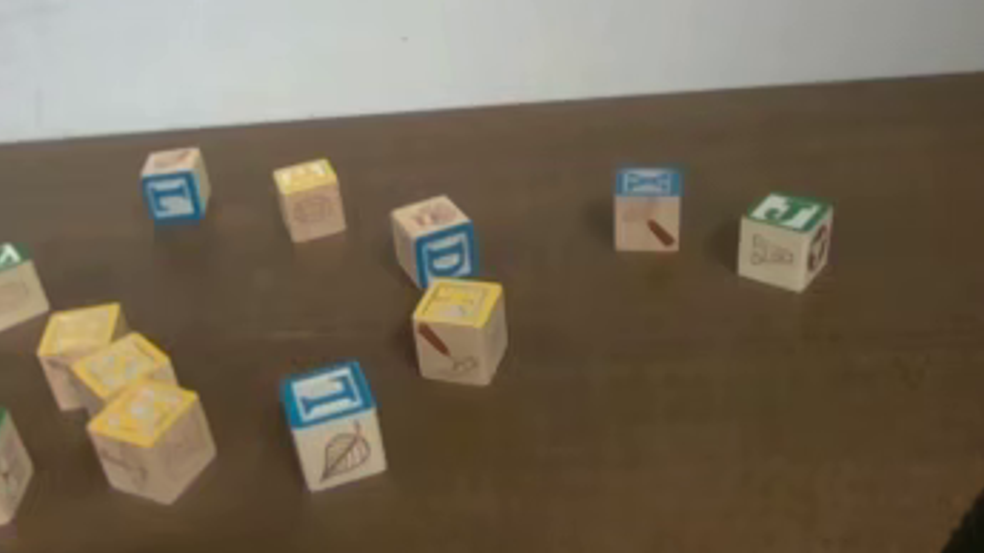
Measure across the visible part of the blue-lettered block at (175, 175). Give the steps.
True size ≈ 4.2 cm
Edge pixels: (175, 149), (175, 220)
Size in the image = 220 - 149 = 71 px
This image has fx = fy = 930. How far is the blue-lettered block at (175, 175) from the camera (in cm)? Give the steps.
Distance = focal length · true size / size in the image = 930 · 4.2 / 71 = 55.0 cm
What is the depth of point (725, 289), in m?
0.421
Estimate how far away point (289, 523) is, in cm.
32.8
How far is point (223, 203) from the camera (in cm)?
55.5
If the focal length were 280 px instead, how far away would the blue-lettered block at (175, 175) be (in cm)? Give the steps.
Distance = focal length · true size / size in the image = 280 · 4.2 / 71 = 16.6 cm
